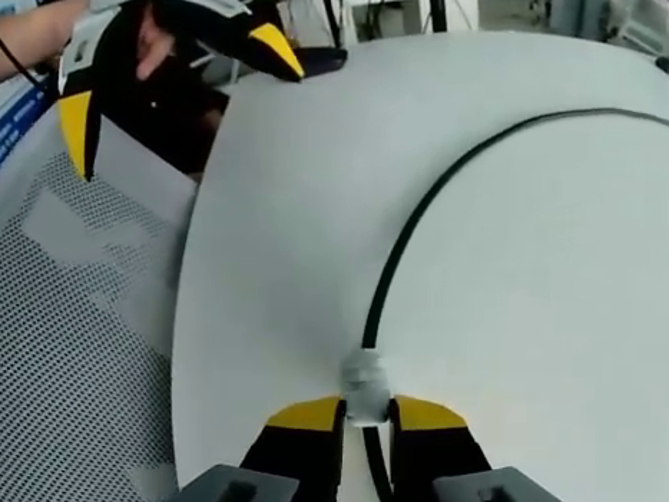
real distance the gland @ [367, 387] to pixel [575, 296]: 12.1 cm.
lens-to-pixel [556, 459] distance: 8.3 cm.
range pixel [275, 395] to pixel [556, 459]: 13.9 cm.
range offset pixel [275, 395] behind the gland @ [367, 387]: 3.1 cm.
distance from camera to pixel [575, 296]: 12.3 cm.
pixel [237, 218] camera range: 21.6 cm.
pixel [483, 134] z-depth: 21.2 cm.
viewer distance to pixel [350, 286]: 16.2 cm.
